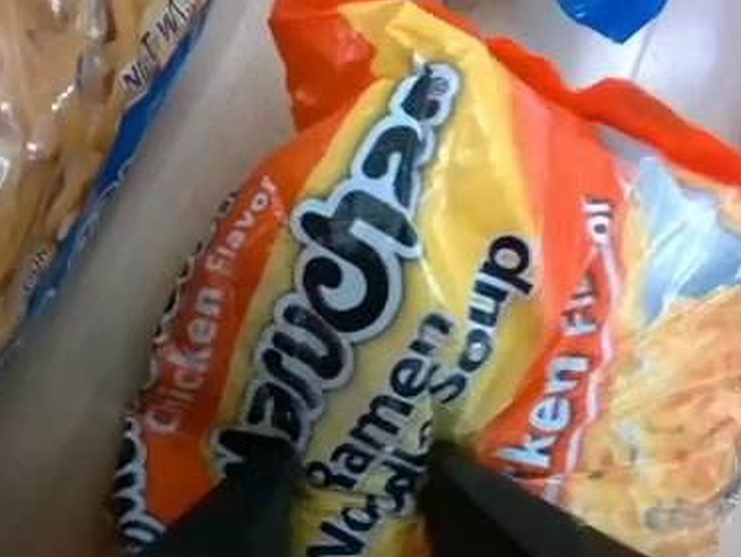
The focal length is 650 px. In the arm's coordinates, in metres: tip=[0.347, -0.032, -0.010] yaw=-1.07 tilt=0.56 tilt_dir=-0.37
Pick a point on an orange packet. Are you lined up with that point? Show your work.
Orange packet: at (451, 339)
Spot straight below the gripper: (356, 476)
Error right in the picture ≈ -0.001 m
Error up in the picture ≈ 0.022 m
Picture right, in the arm's axes = (cos(yaw), sin(yaw)) = (cos(-1.07), sin(-1.07)) = (0.480, -0.877)
Picture up, in the arm's axes = (-sin(yaw), cos(yaw)) = (0.877, 0.480)
Move = error right * picture right + error up * picture up = -0.001 * (0.480, -0.877) + 0.022 * (0.877, 0.480) = (0.019, 0.011) m
Target = tip + move = (0.347, -0.032) + (0.019, 0.011) = (0.366, -0.021) m
Distance to move = sqrt(0.019^2 + 0.011^2) = 0.022 m
Lined up (within 0.02 m)? 0.022 >= 0.02, so no
